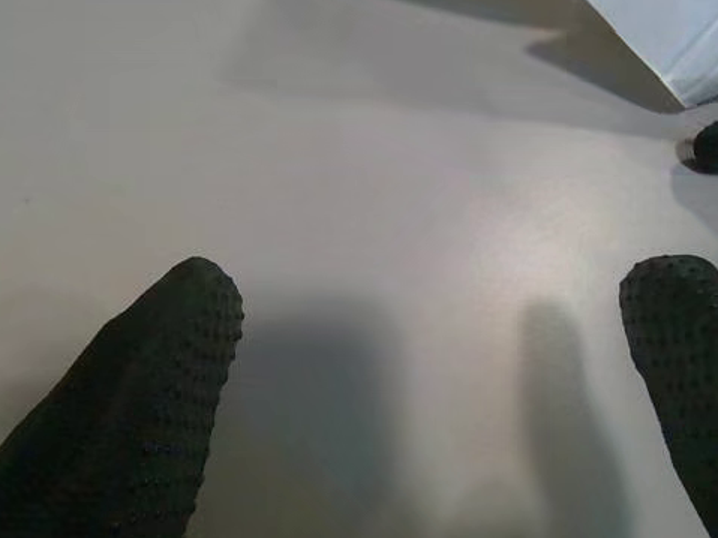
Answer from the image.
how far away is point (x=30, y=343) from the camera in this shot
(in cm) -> 11.2cm
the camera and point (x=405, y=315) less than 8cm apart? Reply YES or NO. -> NO
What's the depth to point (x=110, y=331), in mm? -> 73mm
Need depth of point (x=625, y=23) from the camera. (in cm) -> 15.7cm
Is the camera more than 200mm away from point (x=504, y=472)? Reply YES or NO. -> NO
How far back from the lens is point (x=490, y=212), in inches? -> 5.7in
